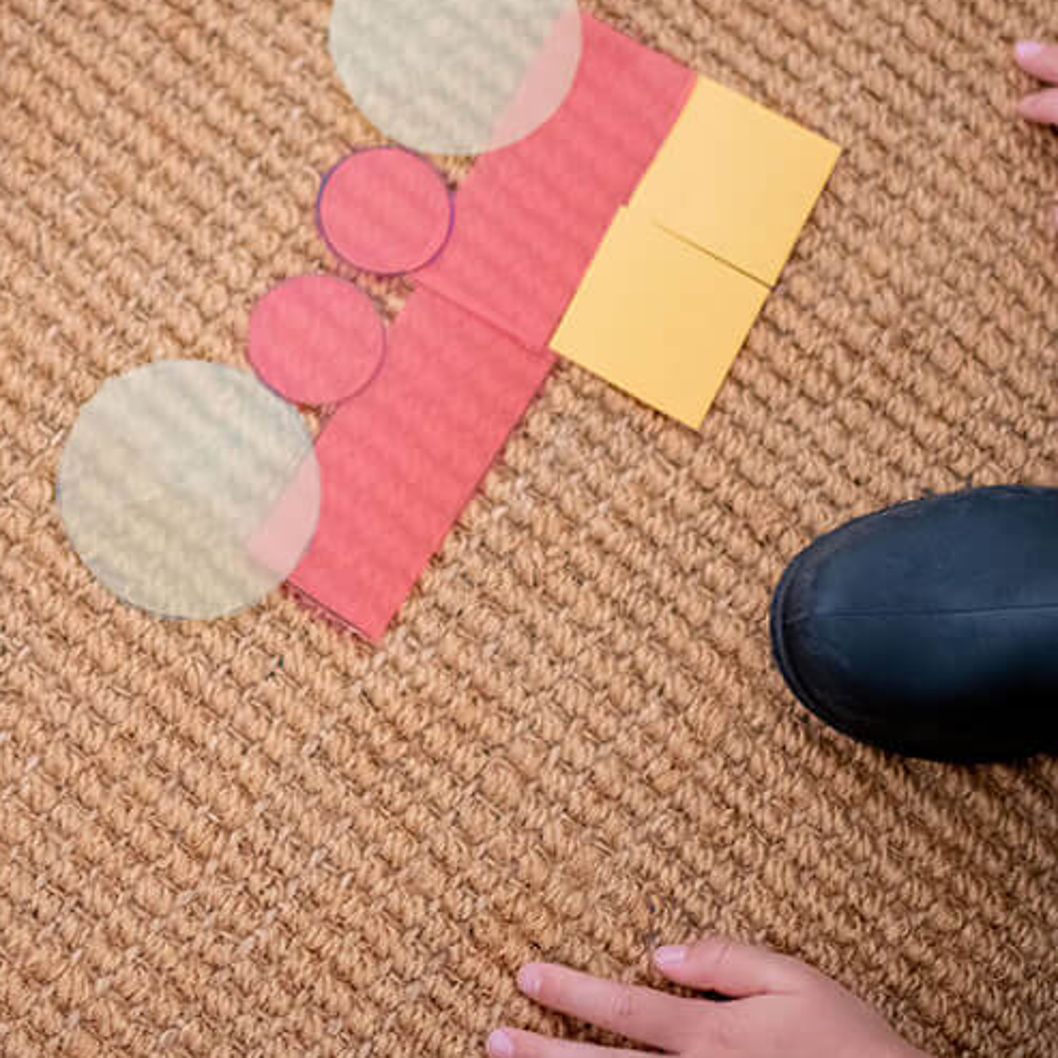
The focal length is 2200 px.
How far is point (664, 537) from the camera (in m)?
0.695
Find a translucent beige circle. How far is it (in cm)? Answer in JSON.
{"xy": [189, 488], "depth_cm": 68.9}
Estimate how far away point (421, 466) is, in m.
0.692
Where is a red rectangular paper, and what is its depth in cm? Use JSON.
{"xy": [413, 458], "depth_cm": 69.2}
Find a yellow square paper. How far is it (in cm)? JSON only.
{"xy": [659, 318], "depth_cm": 70.1}
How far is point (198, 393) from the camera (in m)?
0.695
